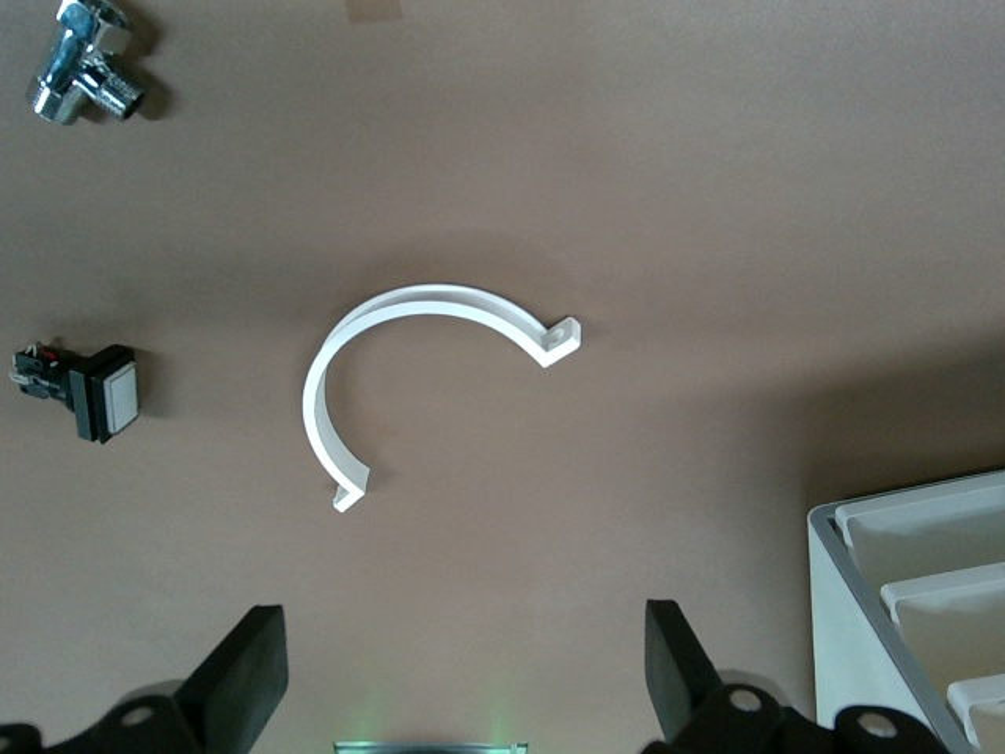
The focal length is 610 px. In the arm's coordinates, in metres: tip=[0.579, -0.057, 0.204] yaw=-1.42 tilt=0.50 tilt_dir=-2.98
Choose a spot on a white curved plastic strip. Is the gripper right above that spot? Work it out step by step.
White curved plastic strip: at (545, 344)
Where the gripper would land: (483, 288)
Gap right in the image: about 0.034 m
Gap up in the image: about -0.029 m
Image right, in the arm's axes = (cos(yaw), sin(yaw)) = (cos(-1.42), sin(-1.42)) = (0.150, -0.989)
Image up, in the arm's axes = (-sin(yaw), cos(yaw)) = (0.989, 0.150)
Move = gap right * image right + gap up * image up = 0.034 * (0.150, -0.989) + (-0.029) * (0.989, 0.150) = (-0.024, -0.038) m
Goal = tip + move = (0.579, -0.057) + (-0.024, -0.038) = (0.555, -0.095) m
Distance to move = sqrt((-0.024)^2 + (-0.038)^2) = 0.045 m
Lined up (within 0.02 m)? 0.045 >= 0.02, so no
